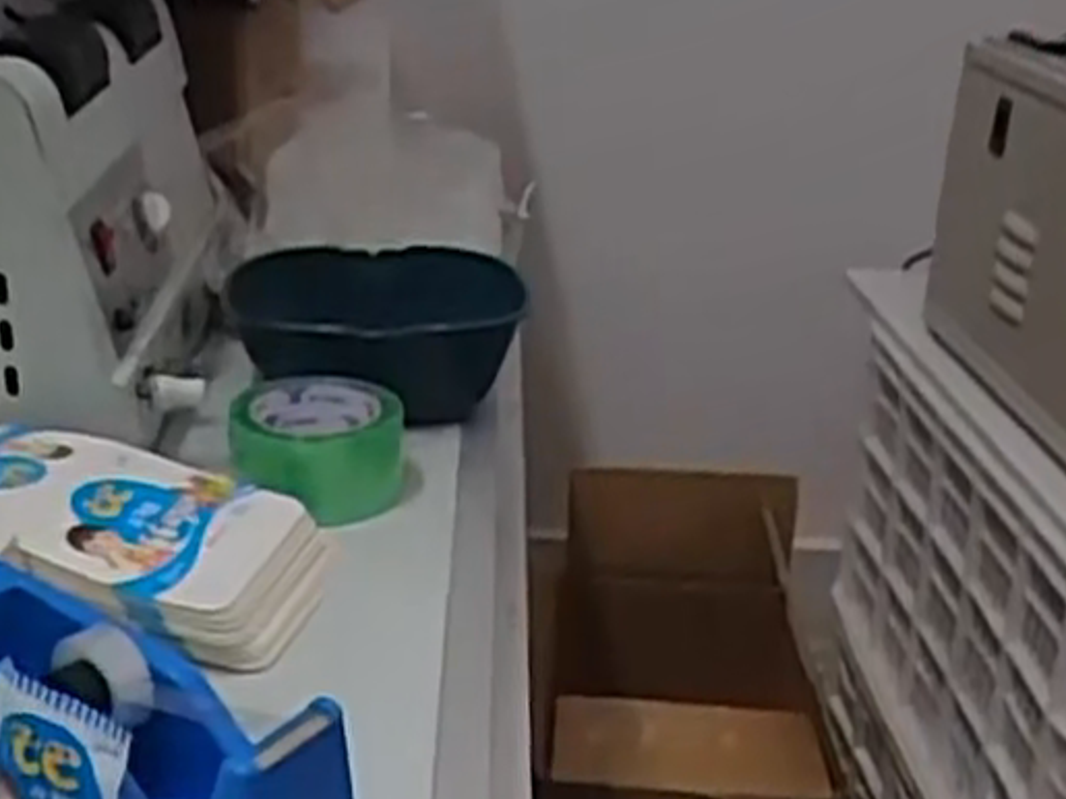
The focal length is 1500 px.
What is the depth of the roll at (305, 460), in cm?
91.3
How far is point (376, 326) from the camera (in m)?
1.025
